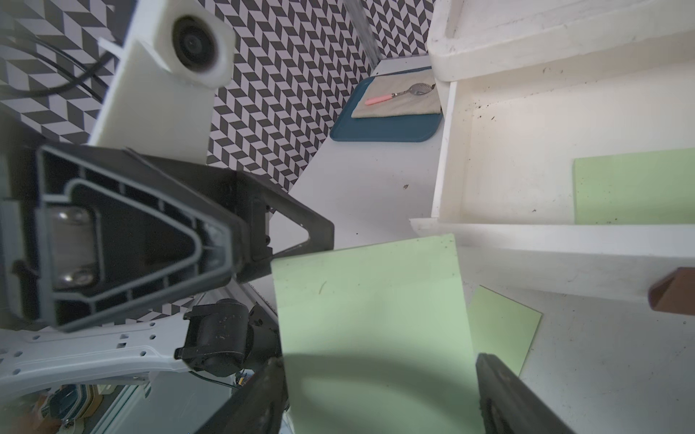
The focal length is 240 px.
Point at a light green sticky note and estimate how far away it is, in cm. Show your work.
Position in the image: (380, 356)
Opposite edges: (283, 357), (470, 333)
Span in pixels = √((470 − 283)² + (357 − 333)²) = 189 px
Physical span ≈ 7.1 cm
Distance from the camera = focal length × physical span / span in pixels = 240 × 7.1 / 189 = 9.0 cm
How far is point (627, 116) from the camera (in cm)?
16.8
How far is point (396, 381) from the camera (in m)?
0.090
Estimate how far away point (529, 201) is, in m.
0.178
